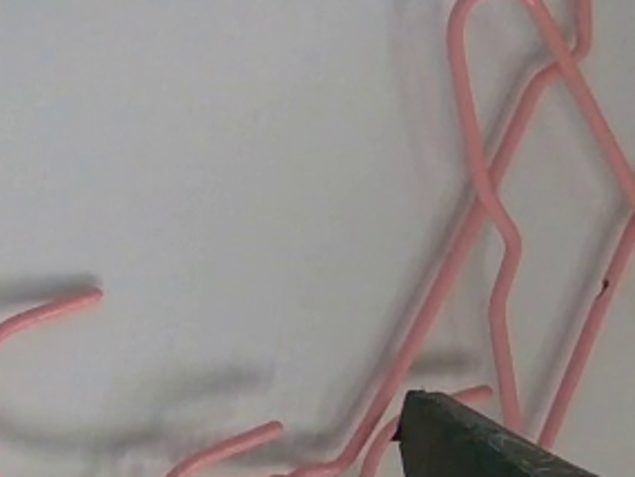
(1) What is the direct line distance between pixel <259, 431> and pixel <304, 475>, in inches?
Solution: 0.7 in
(2) Out of pixel <52, 382> and pixel <540, 150>, which is closer in?
Solution: pixel <52, 382>
(3) is pixel <304, 475> behind pixel <622, 393> depth-wise
(Y/N)
Solution: N
(4) I'd like to know the distance between pixel <540, 150> and pixel <506, 366>. I need it in inches.
Solution: 2.6 in
(5) Could you estimate how far pixel <259, 431> is from the camera, in inches?
Solution: 10.1 in
